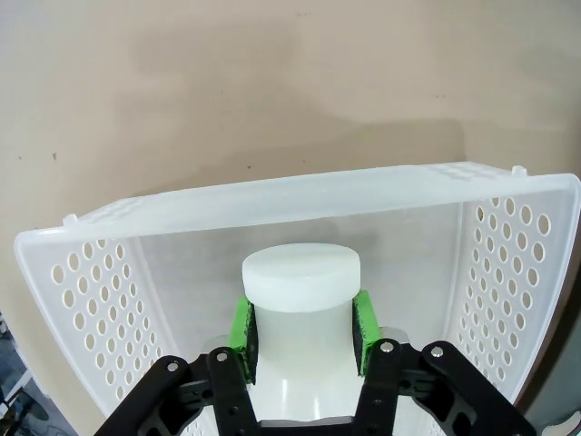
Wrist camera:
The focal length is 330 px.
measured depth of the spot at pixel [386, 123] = 14.9 cm
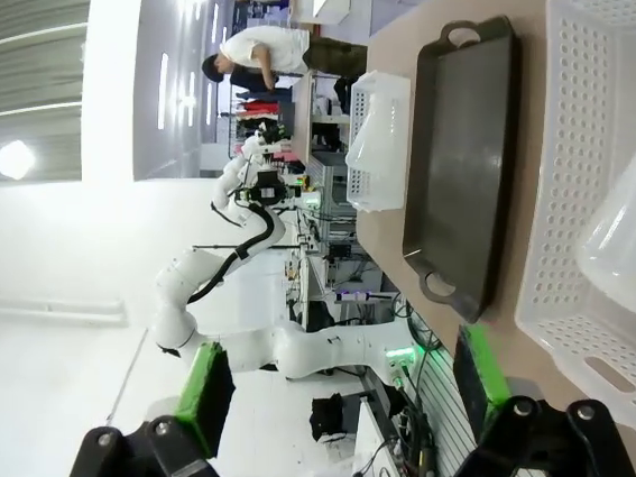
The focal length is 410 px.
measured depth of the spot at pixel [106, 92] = 371.6 cm
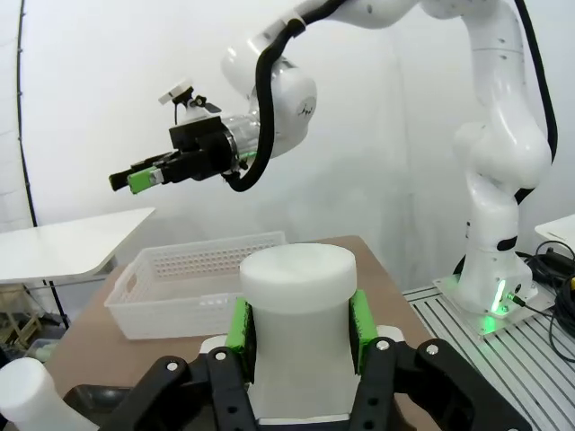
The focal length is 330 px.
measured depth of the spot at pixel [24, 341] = 151.6 cm
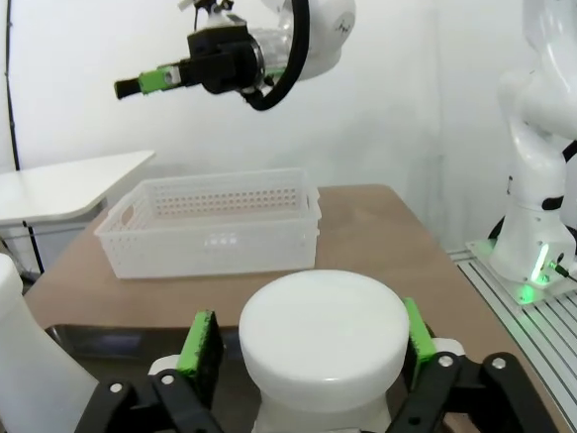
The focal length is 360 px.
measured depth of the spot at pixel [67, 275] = 44.3 cm
